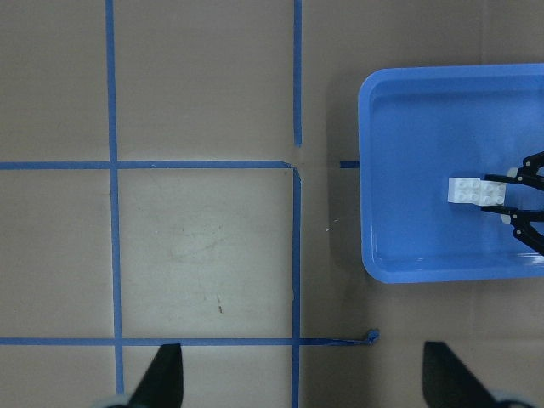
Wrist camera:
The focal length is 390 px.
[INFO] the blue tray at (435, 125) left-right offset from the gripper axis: Right: 0.20 meters
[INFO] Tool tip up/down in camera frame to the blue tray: Up
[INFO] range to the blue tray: 0.51 meters
